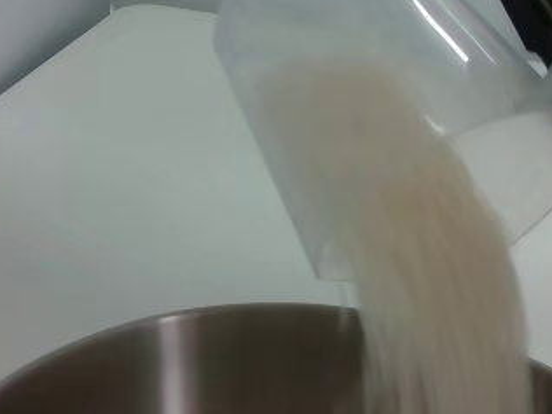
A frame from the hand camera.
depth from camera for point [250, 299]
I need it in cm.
It's roughly 50.4 centimetres from the lens.

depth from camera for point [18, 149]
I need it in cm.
It's roughly 62.1 centimetres from the lens.

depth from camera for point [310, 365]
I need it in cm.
It's roughly 34.7 centimetres from the lens.

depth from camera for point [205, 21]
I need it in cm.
It's roughly 82.9 centimetres from the lens.

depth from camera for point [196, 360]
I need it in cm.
It's roughly 33.8 centimetres from the lens.

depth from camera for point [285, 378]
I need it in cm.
It's roughly 34.6 centimetres from the lens.

